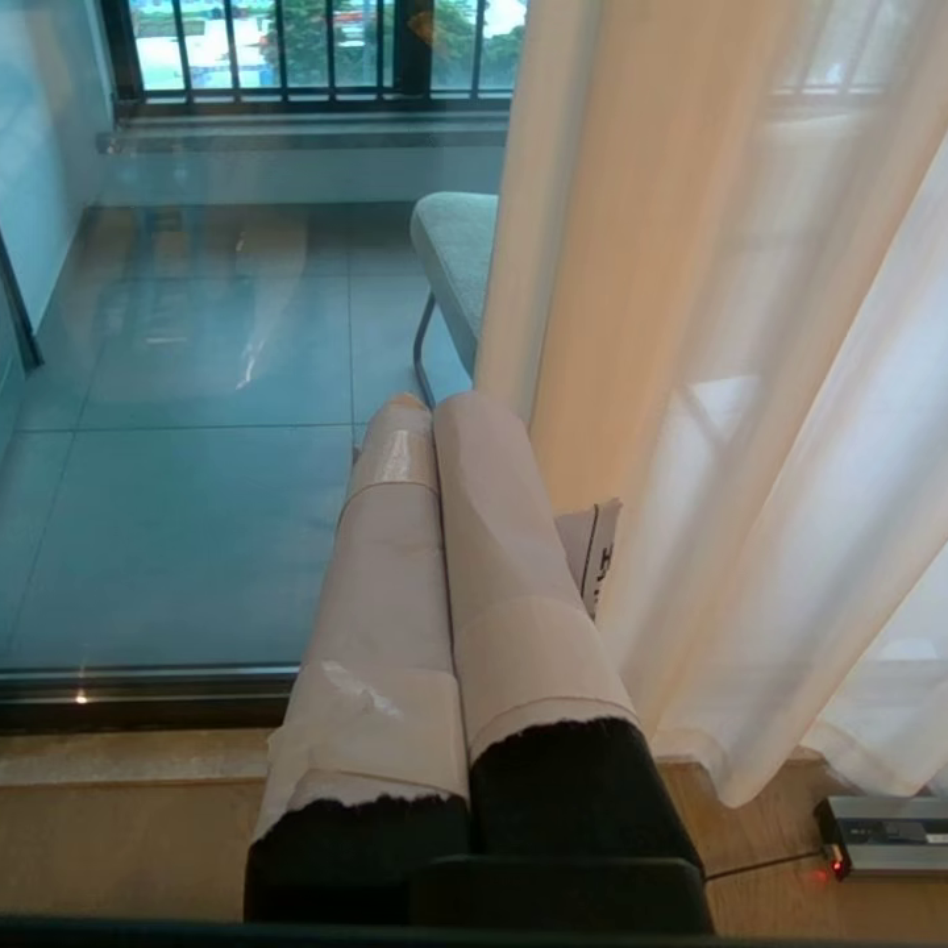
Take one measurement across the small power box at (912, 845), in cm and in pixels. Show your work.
True span ≈ 10.8 cm
Edge pixels: (912, 878), (913, 798)
Span in pixels = √((913 − 912)² + (878 − 798)²) = 80 px
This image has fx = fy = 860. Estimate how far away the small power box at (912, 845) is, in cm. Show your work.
Depth = focal length × true span / span in pixels = 860 × 10.8 / 80 = 116.1 cm
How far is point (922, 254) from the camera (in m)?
0.655
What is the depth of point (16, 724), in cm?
129.5
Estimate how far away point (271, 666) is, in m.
1.296
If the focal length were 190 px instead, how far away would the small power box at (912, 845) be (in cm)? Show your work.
Depth = focal length × true span / span in pixels = 190 × 10.8 / 80 = 25.6 cm
